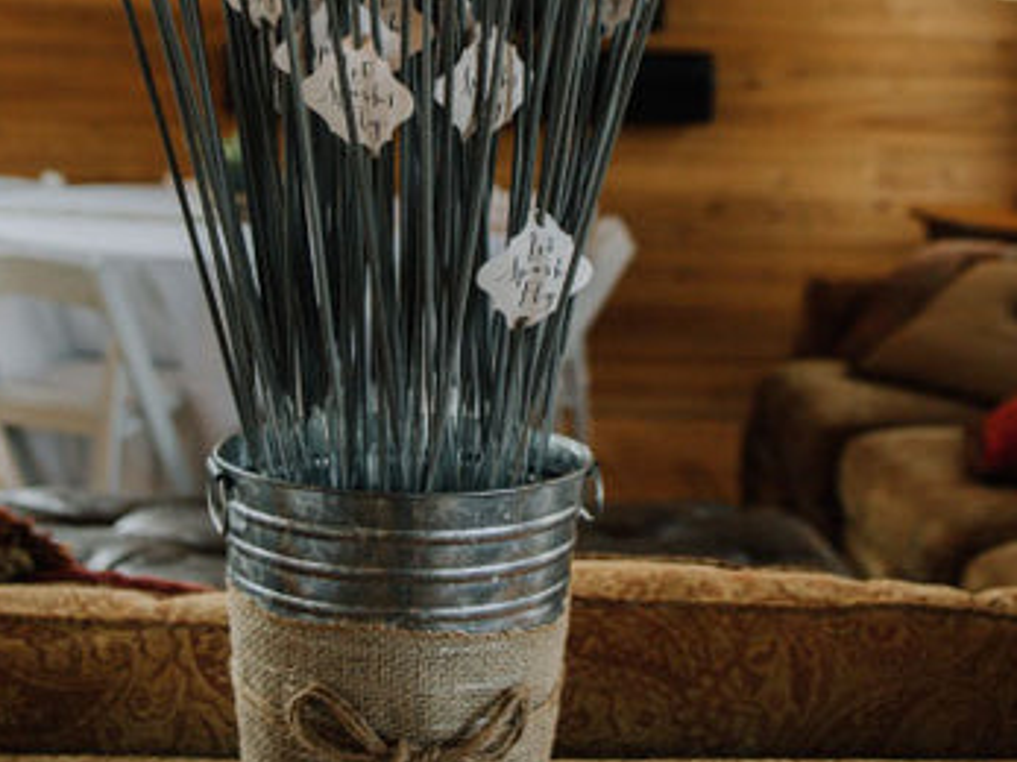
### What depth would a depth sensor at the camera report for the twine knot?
169 centimetres.

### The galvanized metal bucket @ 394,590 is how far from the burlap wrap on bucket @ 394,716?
7 centimetres.

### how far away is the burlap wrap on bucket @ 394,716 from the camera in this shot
170 centimetres.

